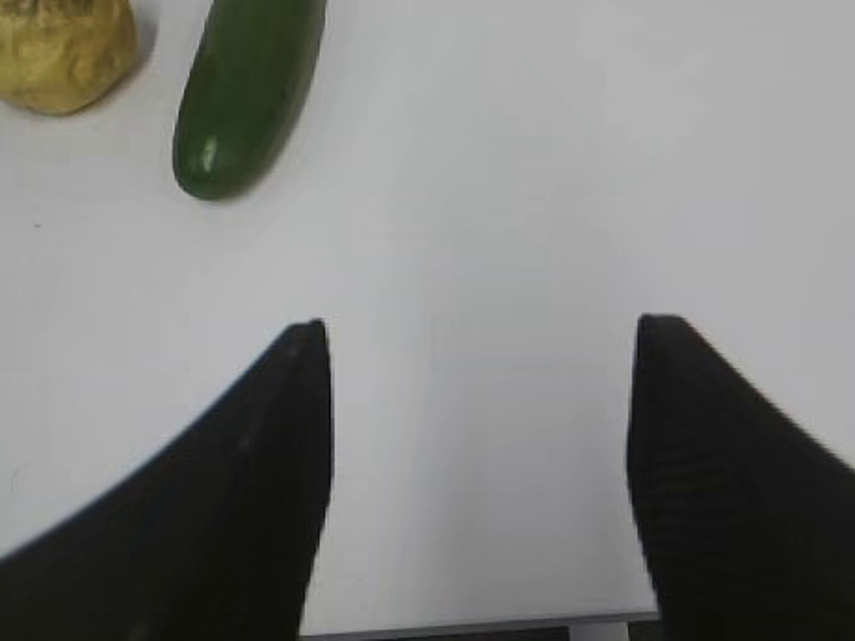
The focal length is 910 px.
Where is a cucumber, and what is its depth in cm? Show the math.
Location: (251, 47)
Edges: (200, 35), (312, 70)
Size in the image = √((312 - 200)² + (70 - 35)²) = 117 px
Real size ≈ 5.3 cm
Depth = focal length × real size / size in the image = 910 × 5.3 / 117 = 41.2 cm
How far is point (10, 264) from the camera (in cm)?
38.3
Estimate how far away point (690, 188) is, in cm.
41.3
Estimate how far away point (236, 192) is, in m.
0.401
